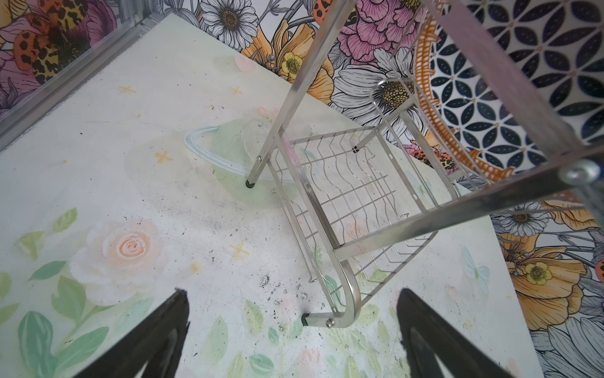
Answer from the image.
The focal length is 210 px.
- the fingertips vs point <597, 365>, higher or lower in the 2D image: higher
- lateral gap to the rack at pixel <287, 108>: left by 0.5 cm
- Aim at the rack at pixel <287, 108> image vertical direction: up
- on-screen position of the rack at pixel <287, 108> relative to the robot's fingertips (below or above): above
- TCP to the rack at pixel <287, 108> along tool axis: 18.2 cm
